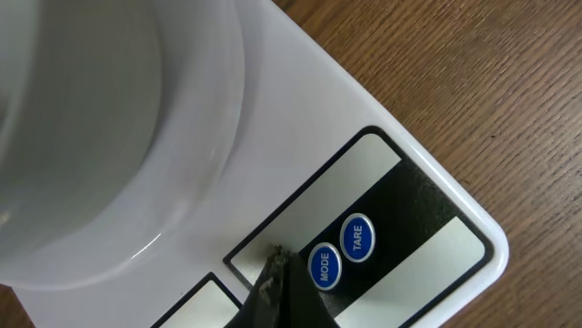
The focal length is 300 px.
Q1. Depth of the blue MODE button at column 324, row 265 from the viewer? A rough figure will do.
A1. 10 centimeters

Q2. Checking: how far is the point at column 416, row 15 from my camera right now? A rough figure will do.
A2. 11 centimeters

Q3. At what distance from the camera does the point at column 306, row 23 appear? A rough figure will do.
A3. 12 centimeters

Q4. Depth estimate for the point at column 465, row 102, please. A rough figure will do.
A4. 11 centimeters

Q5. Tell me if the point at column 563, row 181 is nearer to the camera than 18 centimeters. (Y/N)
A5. Y

